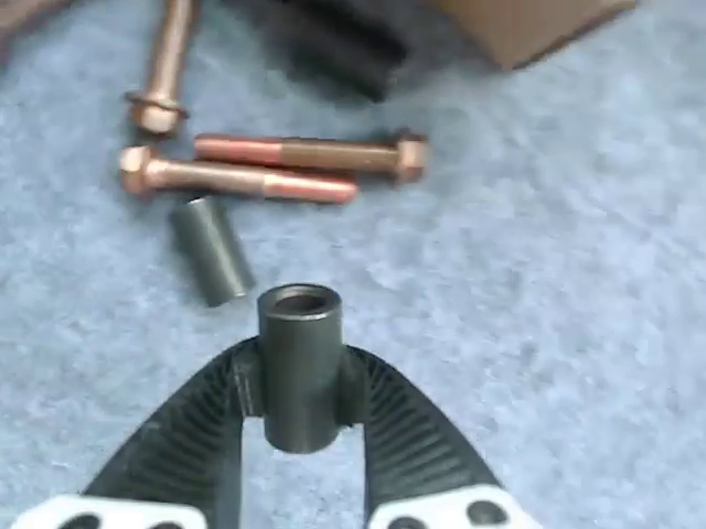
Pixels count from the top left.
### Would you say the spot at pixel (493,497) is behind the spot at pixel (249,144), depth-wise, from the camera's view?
no

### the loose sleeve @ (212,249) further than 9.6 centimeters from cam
yes

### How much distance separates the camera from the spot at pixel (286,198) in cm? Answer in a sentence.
I'd say 18.3 centimeters.

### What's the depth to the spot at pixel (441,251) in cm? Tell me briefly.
Close to 18.8 centimeters.

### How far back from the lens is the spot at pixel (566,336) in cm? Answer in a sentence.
The spot at pixel (566,336) sits about 19.5 centimeters away.

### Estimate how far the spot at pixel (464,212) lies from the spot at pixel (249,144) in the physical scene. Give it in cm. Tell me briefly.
About 8.1 centimeters, straight-line.

